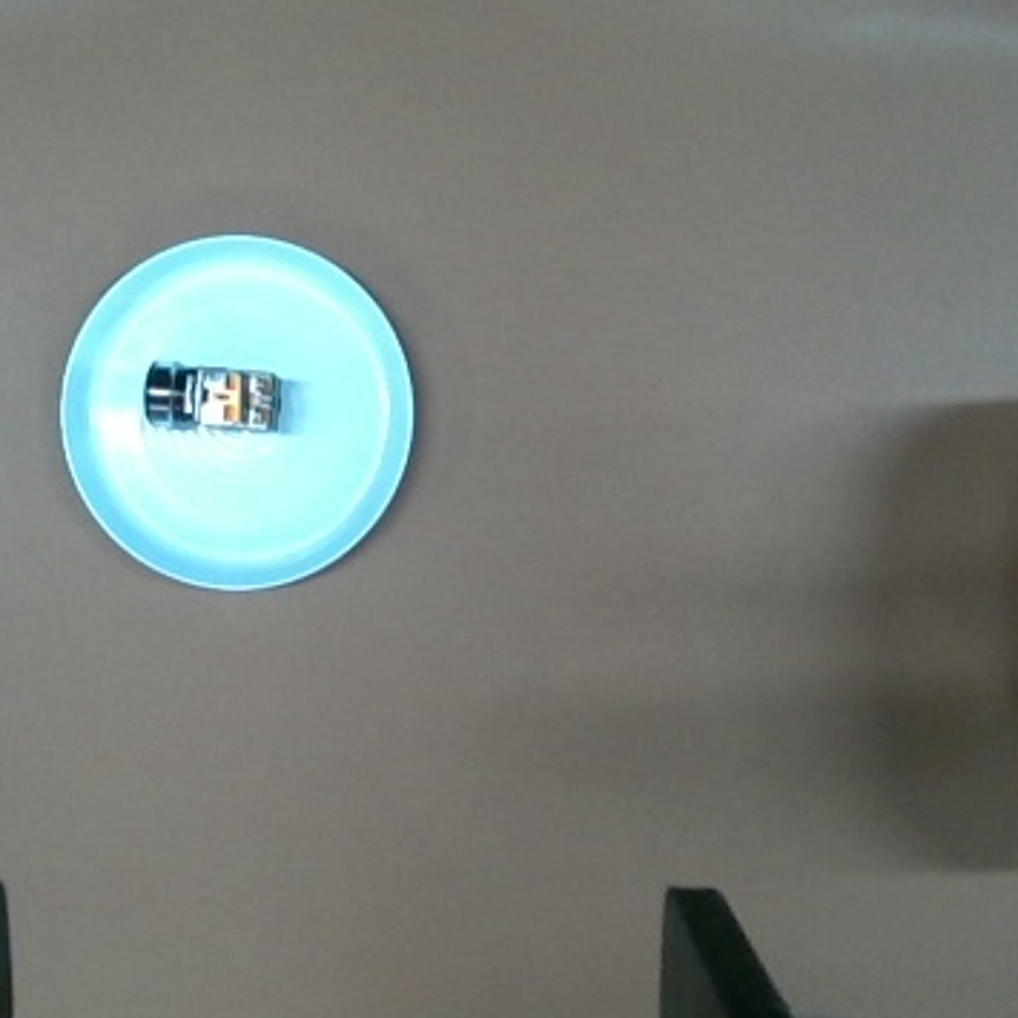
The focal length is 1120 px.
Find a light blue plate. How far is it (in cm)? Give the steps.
Location: (219, 509)
Edge pixels: (236, 236), (236, 589)
Apparent span = 589 - 236 = 353 px
Actual span ≈ 18.6 cm
Distance from the camera = focal length × actual span / apparent span = 1120 × 18.6 / 353 = 59.0 cm
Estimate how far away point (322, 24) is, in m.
0.596
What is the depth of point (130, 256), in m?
0.600
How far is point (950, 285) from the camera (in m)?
0.597
